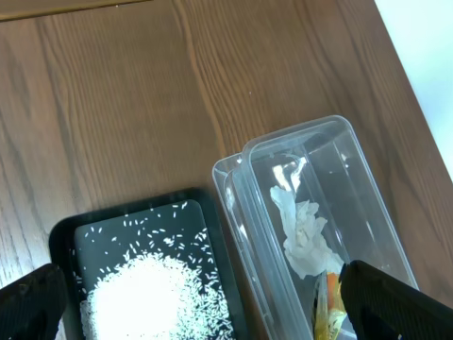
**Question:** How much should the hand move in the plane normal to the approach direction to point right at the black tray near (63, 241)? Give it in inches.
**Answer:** left by 6.3, down by 6.3

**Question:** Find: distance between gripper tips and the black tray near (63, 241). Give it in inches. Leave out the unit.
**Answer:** 12.2

